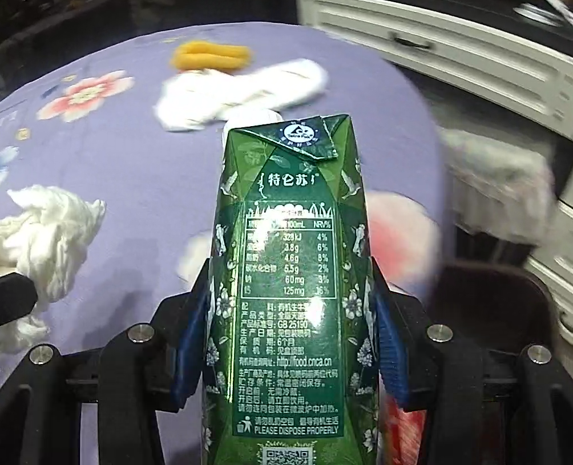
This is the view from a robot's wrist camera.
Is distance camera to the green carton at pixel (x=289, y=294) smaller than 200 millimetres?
yes
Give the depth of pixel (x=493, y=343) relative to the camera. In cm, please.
43.3 centimetres
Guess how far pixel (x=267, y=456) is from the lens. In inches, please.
2.9 inches
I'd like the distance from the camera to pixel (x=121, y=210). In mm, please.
255 millimetres
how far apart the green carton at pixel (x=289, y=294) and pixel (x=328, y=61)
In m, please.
0.393 metres
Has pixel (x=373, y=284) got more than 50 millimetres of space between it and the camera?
yes
